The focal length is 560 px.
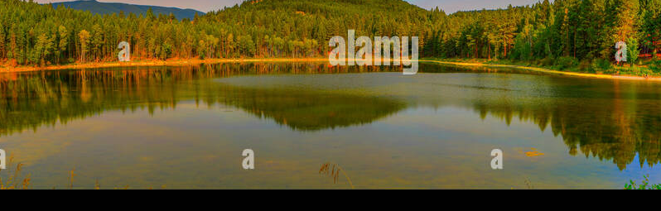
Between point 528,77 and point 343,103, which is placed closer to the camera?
point 343,103

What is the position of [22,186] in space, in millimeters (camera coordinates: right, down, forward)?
(-9501, 2506, 18316)

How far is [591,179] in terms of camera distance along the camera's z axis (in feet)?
59.3

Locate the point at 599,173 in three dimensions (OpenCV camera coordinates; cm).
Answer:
(934, 237, 1895)

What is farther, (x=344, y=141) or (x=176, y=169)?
(x=344, y=141)

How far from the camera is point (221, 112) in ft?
126

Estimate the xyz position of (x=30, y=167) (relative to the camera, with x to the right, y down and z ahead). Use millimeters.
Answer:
(-10789, 2228, 21278)

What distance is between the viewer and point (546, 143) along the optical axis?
81.5 ft

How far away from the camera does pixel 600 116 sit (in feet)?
110

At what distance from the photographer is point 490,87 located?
58.7 meters

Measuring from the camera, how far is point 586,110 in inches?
1444

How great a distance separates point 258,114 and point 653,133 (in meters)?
22.9

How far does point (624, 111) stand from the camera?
35.7 m

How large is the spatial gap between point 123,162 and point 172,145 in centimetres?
373

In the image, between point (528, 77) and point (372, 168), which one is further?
point (528, 77)

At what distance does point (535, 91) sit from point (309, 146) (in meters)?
34.5

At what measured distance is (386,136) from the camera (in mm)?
27121

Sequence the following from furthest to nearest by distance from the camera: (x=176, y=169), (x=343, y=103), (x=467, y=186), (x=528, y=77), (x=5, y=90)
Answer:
(x=528, y=77), (x=5, y=90), (x=343, y=103), (x=176, y=169), (x=467, y=186)

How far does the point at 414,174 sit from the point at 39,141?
17.8m

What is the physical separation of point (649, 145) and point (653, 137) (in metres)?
2.26

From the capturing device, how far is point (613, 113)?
113 feet

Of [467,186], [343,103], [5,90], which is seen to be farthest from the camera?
[5,90]

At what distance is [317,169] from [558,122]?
17.7 meters
